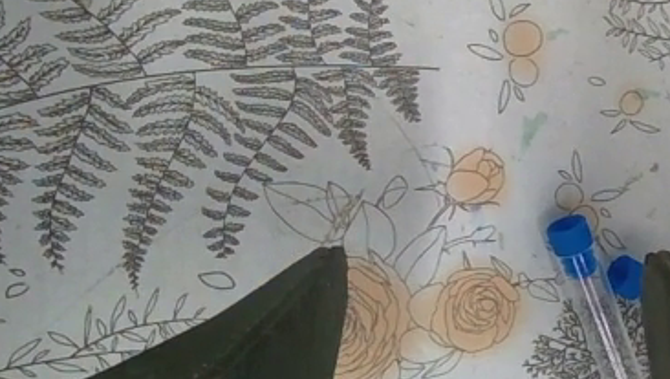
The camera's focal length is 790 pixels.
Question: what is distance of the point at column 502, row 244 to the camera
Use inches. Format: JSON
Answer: {"estimate_in": 9.3}

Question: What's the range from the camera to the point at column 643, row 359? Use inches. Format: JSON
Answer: {"estimate_in": 9.8}

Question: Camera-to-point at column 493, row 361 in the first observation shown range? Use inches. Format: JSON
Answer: {"estimate_in": 9.4}

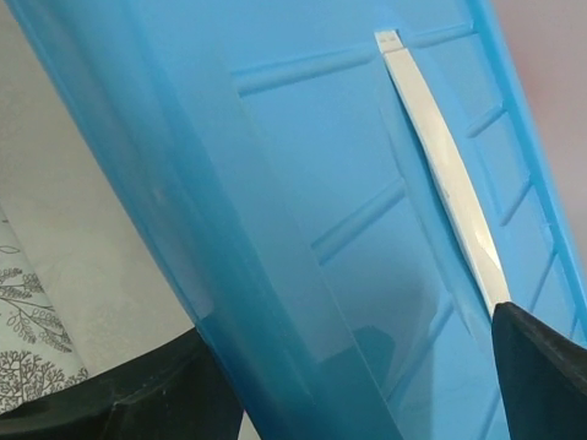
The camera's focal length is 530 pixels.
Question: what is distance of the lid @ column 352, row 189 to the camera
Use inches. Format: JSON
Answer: {"estimate_in": 5.4}

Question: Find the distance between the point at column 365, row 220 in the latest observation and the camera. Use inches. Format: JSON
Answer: {"estimate_in": 5.5}

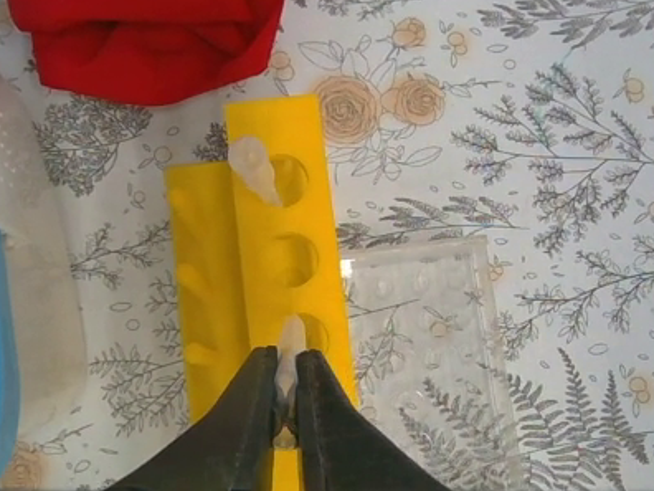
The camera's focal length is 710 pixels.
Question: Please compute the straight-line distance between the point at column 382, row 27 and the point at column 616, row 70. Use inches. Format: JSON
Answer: {"estimate_in": 5.2}

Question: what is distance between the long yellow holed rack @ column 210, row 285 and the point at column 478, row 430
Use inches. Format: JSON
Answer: {"estimate_in": 6.0}

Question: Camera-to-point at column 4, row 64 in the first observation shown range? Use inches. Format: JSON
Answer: {"estimate_in": 8.1}

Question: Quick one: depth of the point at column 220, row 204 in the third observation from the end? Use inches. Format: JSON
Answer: {"estimate_in": 8.6}

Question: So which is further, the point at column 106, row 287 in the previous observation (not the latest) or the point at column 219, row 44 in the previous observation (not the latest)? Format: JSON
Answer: {"estimate": "point at column 106, row 287 in the previous observation (not the latest)"}

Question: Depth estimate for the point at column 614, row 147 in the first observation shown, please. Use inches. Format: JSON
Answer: {"estimate_in": 9.4}

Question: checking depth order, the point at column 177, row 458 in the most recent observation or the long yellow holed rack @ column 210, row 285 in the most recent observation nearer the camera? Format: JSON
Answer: {"estimate": "point at column 177, row 458 in the most recent observation"}

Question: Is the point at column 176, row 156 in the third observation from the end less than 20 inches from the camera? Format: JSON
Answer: {"estimate": true}

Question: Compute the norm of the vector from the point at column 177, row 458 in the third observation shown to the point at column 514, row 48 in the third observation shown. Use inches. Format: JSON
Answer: {"estimate_in": 14.2}

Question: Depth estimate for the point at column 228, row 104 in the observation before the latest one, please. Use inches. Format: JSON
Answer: {"estimate_in": 4.2}

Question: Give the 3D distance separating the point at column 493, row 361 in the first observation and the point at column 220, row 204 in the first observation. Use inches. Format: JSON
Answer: {"estimate_in": 3.7}

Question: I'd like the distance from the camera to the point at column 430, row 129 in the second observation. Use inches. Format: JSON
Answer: {"estimate_in": 6.7}

